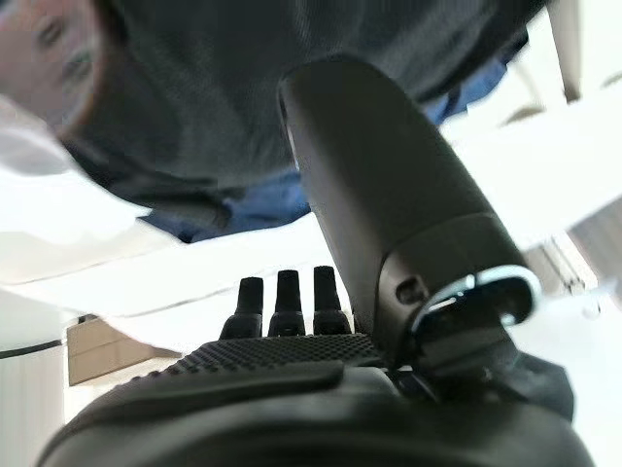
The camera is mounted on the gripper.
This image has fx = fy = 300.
**How far back from the lens is the spot at pixel 142,349? [centimeters] Format: JSON**
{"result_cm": 112.9}

